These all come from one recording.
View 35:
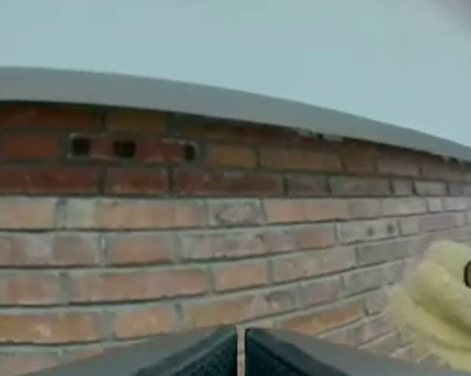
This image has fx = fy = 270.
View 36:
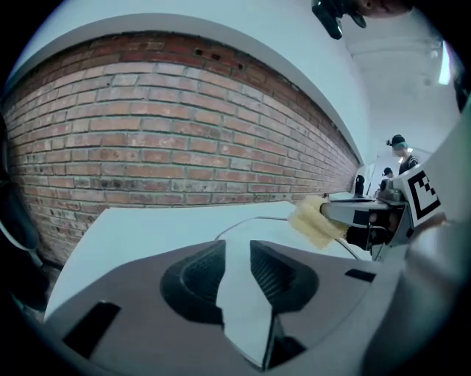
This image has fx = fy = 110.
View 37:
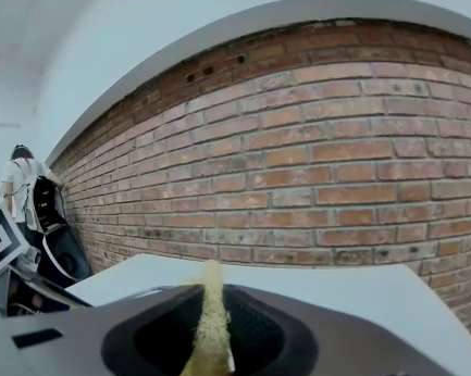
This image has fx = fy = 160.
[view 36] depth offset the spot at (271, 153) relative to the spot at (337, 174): -22 in
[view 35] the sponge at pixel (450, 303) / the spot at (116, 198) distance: 18 in
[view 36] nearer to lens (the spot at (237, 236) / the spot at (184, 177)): the spot at (237, 236)
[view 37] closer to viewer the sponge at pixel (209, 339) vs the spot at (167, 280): the sponge at pixel (209, 339)
